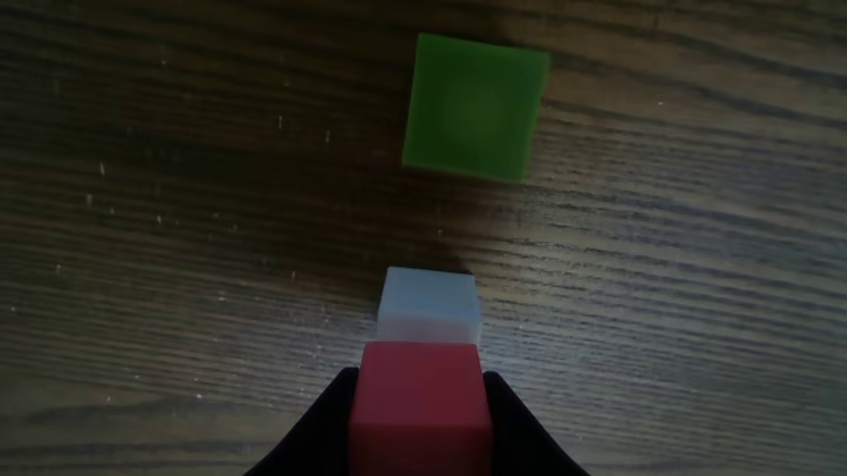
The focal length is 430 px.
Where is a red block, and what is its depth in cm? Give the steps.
Position in the image: (418, 418)
Edge pixels: (354, 408), (487, 408)
Apparent size = 487 − 354 = 133 px
True size ≈ 2.5 cm
Distance from the camera = focal length × true size ÷ apparent size = 430 × 2.5 ÷ 133 = 8.1 cm
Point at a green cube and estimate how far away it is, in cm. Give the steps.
Position in the image: (478, 86)
Edge pixels: (464, 174), (484, 43)
Apparent size = √((484 − 464)² + (174 − 43)²) = 133 px
True size ≈ 2.5 cm
Distance from the camera = focal length × true size ÷ apparent size = 430 × 2.5 ÷ 133 = 8.1 cm
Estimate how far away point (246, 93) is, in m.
0.111
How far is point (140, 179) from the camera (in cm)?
12.0
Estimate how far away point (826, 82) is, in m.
0.106
